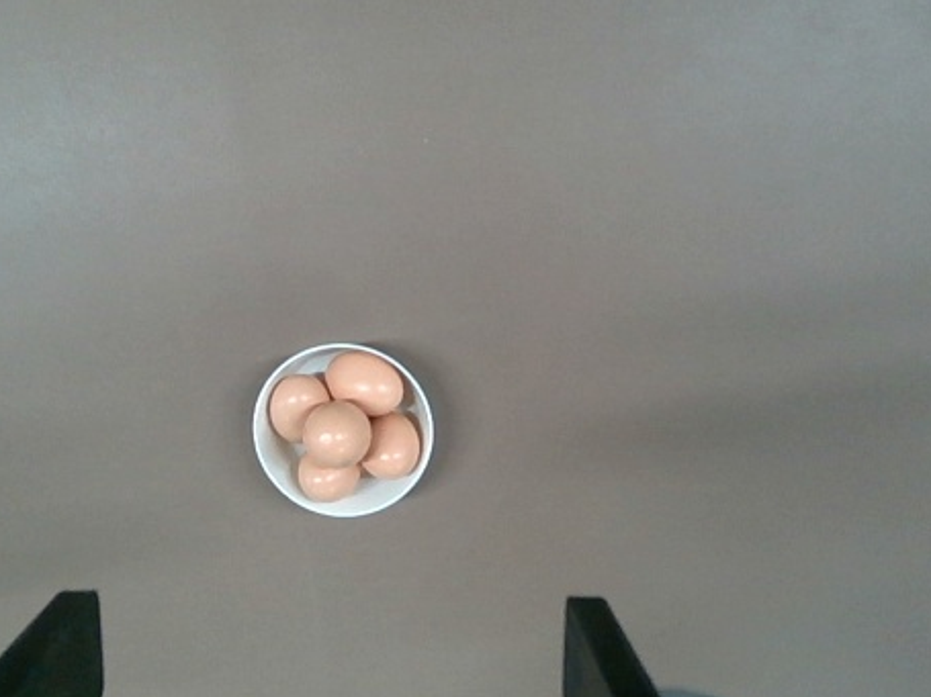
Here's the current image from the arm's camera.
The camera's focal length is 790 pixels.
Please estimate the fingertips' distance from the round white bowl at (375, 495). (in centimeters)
37.0 cm
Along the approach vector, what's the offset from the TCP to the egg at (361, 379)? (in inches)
13.9 in
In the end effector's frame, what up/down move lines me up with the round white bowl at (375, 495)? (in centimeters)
down 9.6 cm
